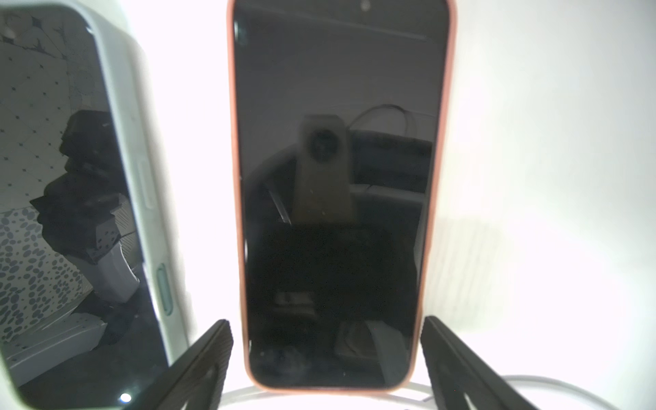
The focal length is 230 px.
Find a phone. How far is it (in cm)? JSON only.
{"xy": [340, 71], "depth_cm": 8.1}
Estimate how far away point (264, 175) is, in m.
0.086
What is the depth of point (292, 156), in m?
0.086
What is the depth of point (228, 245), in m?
0.100
